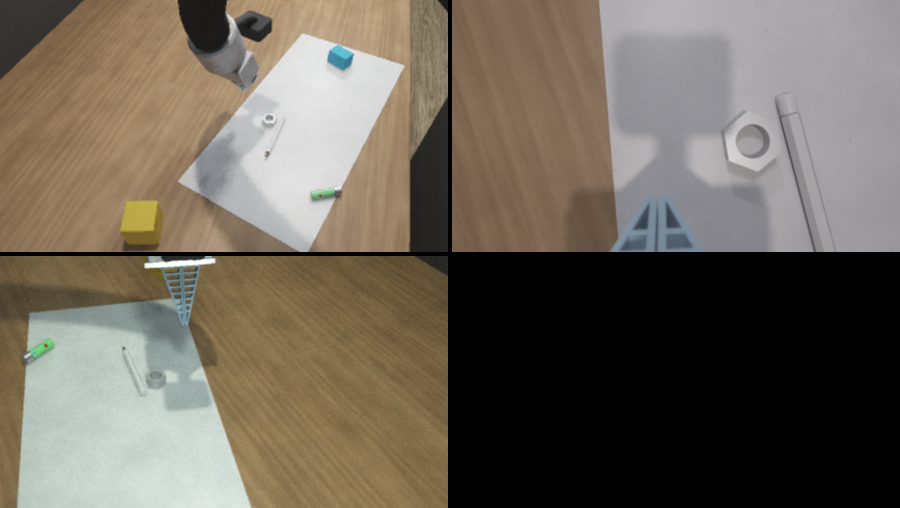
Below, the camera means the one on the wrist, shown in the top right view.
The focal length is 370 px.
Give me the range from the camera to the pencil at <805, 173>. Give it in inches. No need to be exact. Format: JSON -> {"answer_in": 7}
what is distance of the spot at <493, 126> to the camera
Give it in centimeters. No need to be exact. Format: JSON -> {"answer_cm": 19}
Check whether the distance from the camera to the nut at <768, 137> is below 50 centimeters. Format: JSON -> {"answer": true}
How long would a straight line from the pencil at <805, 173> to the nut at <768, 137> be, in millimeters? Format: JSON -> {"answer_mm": 26}
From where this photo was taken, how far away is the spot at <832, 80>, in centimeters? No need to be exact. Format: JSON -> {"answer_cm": 19}
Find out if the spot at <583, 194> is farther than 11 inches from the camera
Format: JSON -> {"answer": false}
